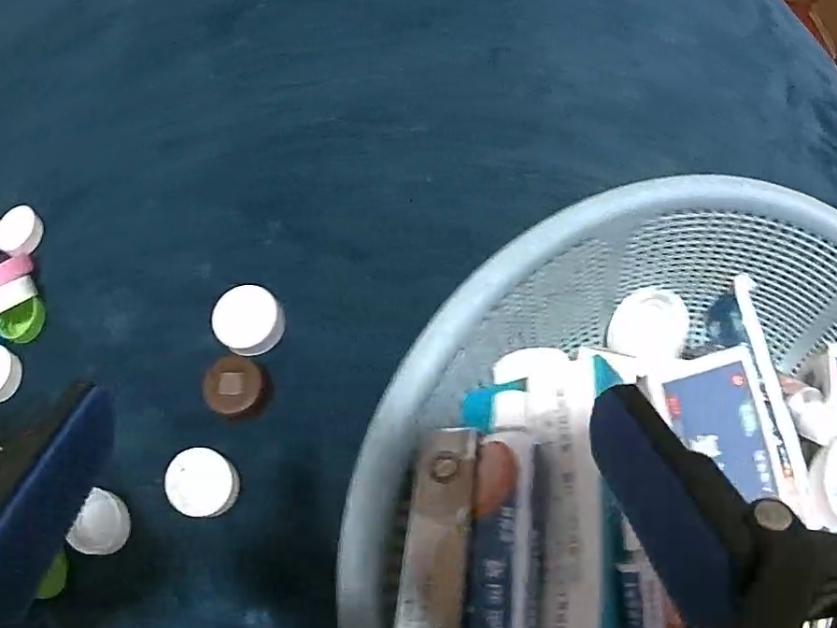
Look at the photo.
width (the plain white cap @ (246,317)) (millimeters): 30
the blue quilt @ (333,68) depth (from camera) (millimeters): 310
